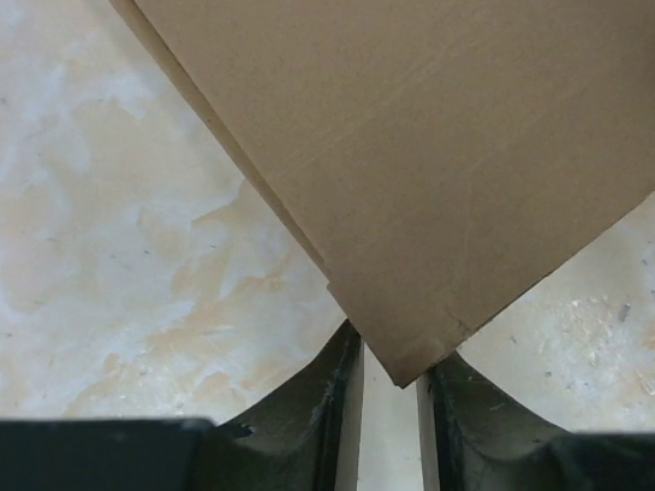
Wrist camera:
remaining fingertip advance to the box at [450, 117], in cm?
Approx. 2.3cm
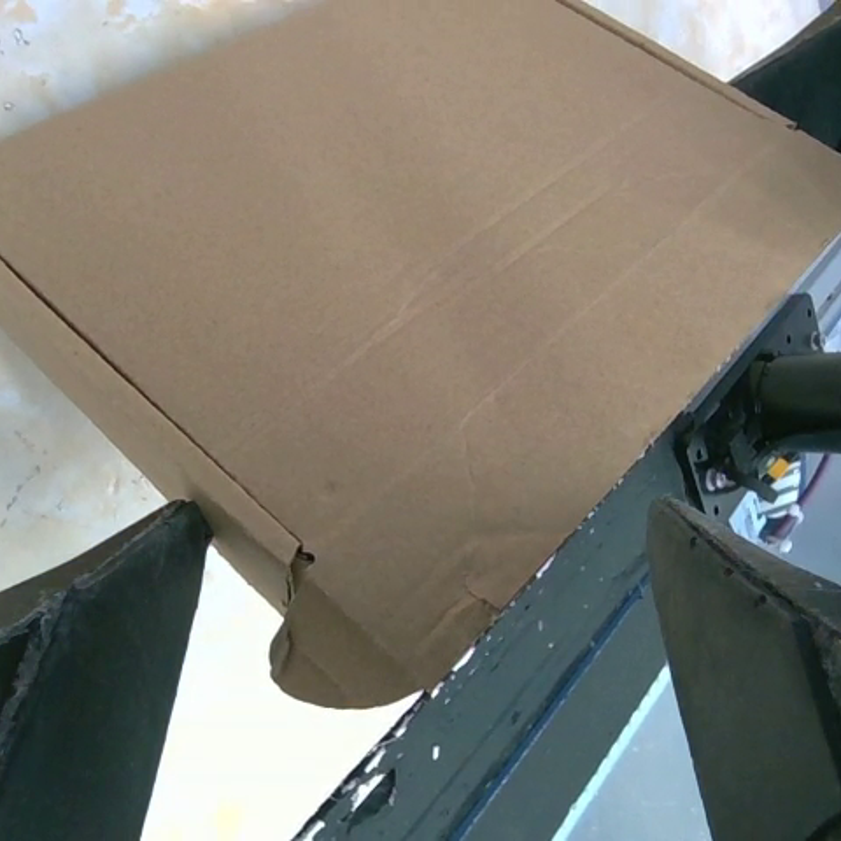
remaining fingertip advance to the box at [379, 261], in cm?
Approx. 5.2cm
